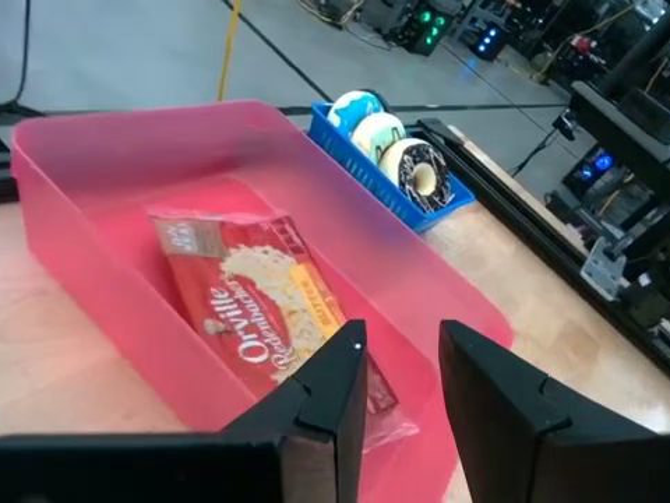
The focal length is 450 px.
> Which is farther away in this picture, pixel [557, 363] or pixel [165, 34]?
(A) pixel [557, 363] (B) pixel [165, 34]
(B) pixel [165, 34]
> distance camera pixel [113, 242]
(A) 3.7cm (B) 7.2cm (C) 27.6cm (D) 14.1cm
(C) 27.6cm
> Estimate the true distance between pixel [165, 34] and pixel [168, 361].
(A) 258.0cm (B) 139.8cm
(A) 258.0cm
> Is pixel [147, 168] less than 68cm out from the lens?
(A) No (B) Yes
(B) Yes
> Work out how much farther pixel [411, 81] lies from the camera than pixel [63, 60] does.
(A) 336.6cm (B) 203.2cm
(B) 203.2cm
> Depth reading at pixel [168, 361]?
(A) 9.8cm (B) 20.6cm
(B) 20.6cm
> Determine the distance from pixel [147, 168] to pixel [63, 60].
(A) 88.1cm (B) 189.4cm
(B) 189.4cm
